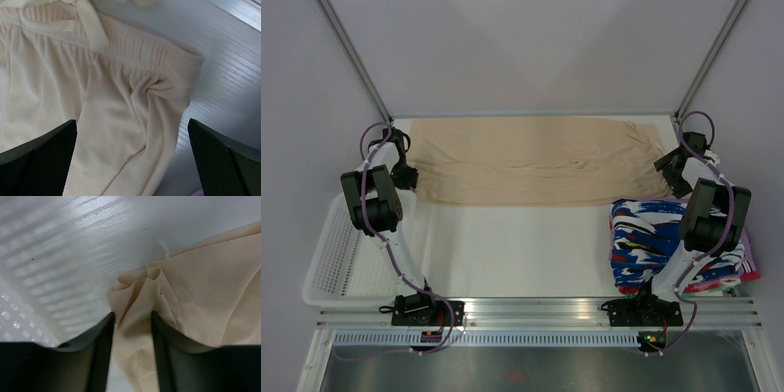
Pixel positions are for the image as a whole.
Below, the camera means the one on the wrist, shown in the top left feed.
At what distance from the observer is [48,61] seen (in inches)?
6.69

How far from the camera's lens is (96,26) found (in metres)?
0.147

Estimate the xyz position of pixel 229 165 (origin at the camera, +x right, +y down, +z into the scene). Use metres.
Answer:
(0.044, 0.030, 0.086)

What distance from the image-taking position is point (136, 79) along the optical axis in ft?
0.548

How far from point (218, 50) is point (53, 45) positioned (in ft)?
0.443

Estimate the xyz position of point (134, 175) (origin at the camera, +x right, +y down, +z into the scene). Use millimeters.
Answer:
(5, 82, 208)

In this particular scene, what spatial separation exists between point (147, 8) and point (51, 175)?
134mm

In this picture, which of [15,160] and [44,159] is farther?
[44,159]

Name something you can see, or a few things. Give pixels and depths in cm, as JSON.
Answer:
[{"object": "trousers", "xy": [50, 86], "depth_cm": 18.9}]

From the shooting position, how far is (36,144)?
9.8cm

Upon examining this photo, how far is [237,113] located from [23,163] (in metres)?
0.157

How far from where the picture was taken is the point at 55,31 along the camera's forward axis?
0.522 ft

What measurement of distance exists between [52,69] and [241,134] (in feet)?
0.571

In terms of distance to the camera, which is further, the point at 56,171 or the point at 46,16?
the point at 46,16

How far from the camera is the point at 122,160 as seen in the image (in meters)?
0.206

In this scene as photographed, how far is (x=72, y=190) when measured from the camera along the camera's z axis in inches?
9.48

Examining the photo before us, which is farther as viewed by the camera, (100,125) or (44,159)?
(100,125)

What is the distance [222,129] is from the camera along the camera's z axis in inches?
6.66
